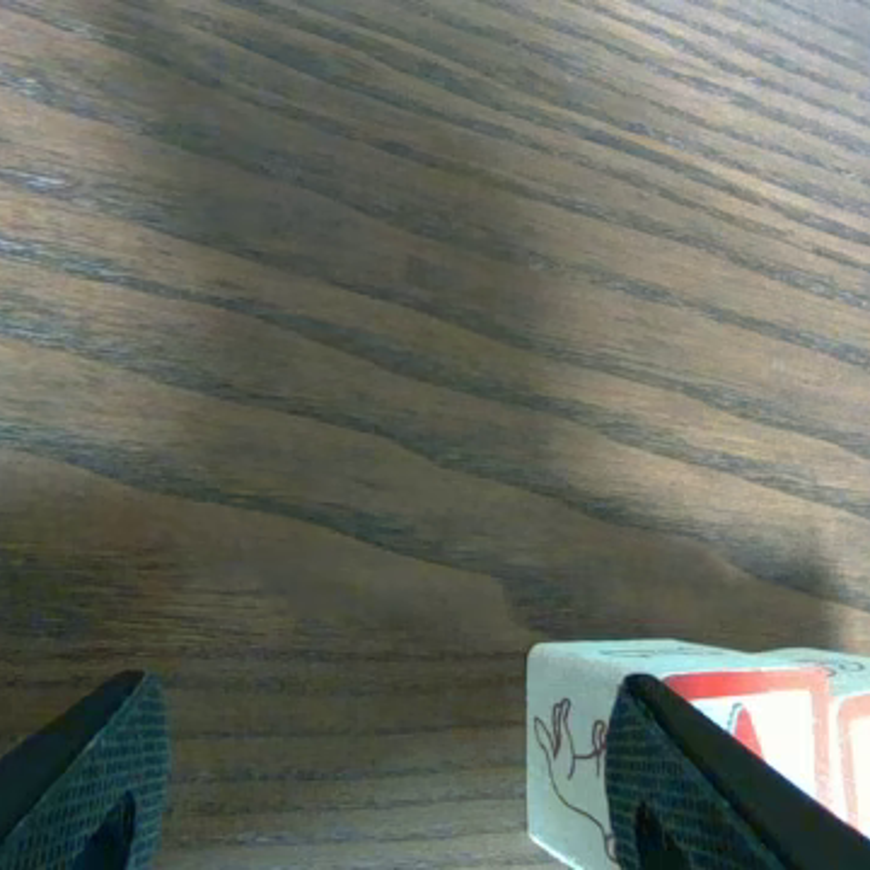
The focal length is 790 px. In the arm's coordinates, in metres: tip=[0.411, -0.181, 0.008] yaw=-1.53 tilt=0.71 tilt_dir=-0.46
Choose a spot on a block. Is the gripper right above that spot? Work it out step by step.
Block: at (757, 697)
Where the gripper would land: (326, 690)
Error right in the image ≈ 0.047 m
Error up in the image ≈ 0.001 m
Image right, in the arm's axes = (cos(yaw), sin(yaw)) = (cos(-1.53), sin(-1.53)) = (0.041, -0.999)
Image up, in the arm's axes = (-sin(yaw), cos(yaw)) = (0.999, 0.041)
Move = error right · image right + error up · image up = 0.047 · (0.041, -0.999) + 0.001 · (0.999, 0.041) = (0.003, -0.047) m
Target = tip + move = (0.411, -0.181) + (0.003, -0.047) = (0.414, -0.228) m
Distance to move = √(0.003² + (-0.047)²) = 0.047 m
Lined up (within 0.02 m)? 0.047 ≥ 0.02, so no
